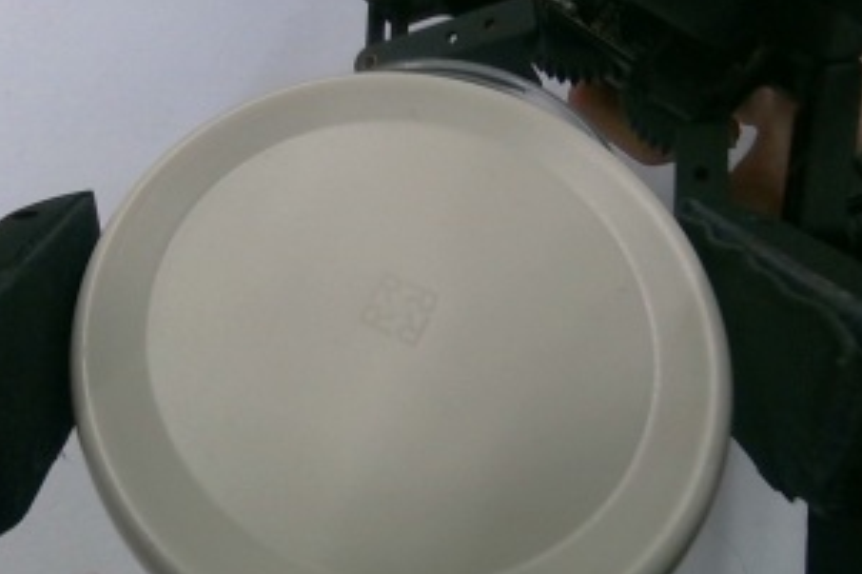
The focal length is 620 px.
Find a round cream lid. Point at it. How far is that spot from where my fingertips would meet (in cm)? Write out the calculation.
Where the fingertips would meet: at (373, 256), depth ≈ 10.8 cm
Round cream lid: at (403, 338), depth ≈ 7.3 cm
Forward = object depth - fingertip depth = 7.3 - 10.8 = -3.5 cm
Right of the fingertips ≈ 0.2 cm
Down from the fingertips ≈ 1.1 cm
Total distance = √(forward² + right² + down²) = √((-3.5)² + 0.2² + 1.1²) = 3.7 cm
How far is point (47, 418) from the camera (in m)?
0.07
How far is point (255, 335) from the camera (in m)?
0.07
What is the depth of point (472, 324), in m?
0.07
